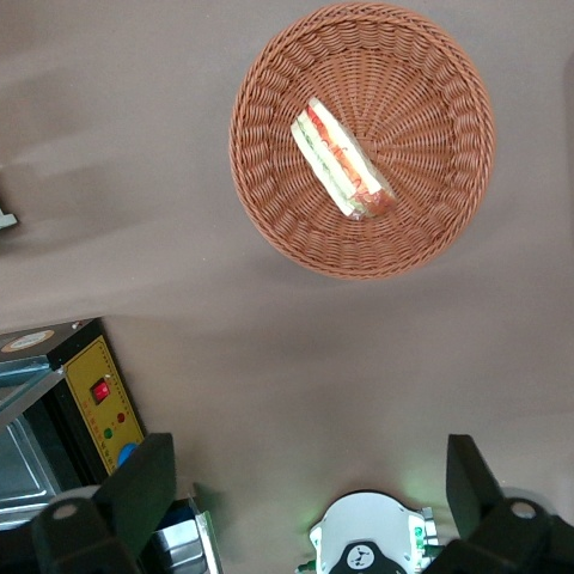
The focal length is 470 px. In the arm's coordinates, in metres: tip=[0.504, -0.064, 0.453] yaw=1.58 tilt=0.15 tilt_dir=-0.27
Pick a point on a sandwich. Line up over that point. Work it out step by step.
Sandwich: at (343, 160)
Where the gripper would land: (351, 227)
Gap right in the picture ≈ -0.004 m
Gap up in the picture ≈ 0.085 m
Picture right, in the arm's axes = (cos(yaw), sin(yaw)) = (cos(1.58), sin(1.58)) = (-0.009, 1.000)
Picture up, in the arm's axes = (-sin(yaw), cos(yaw)) = (-1.000, -0.009)
Move = gap right * picture right + gap up * picture up = -0.004 * (-0.009, 1.000) + 0.085 * (-1.000, -0.009) = (-0.085, -0.005) m
Target = tip + move = (0.504, -0.064) + (-0.085, -0.005) = (0.419, -0.069) m
Distance to move = sqrt((-0.085)^2 + (-0.005)^2) = 0.085 m
Lined up already (within 0.02 m)? 0.085 >= 0.02, so no
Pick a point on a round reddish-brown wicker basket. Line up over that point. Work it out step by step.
Round reddish-brown wicker basket: at (441, 227)
Where the gripper would land: (351, 227)
Gap right in the picture ≈ 0.108 m
Gap up in the picture ≈ 0.006 m
Picture right, in the arm's axes = (cos(yaw), sin(yaw)) = (cos(1.58), sin(1.58)) = (-0.009, 1.000)
Picture up, in the arm's axes = (-sin(yaw), cos(yaw)) = (-1.000, -0.009)
Move = gap right * picture right + gap up * picture up = 0.108 * (-0.009, 1.000) + 0.006 * (-1.000, -0.009) = (-0.007, 0.108) m
Target = tip + move = (0.504, -0.064) + (-0.007, 0.108) = (0.497, 0.044) m
Distance to move = sqrt((-0.007)^2 + 0.108^2) = 0.108 m
Lined up already (within 0.02 m)? 0.108 >= 0.02, so no
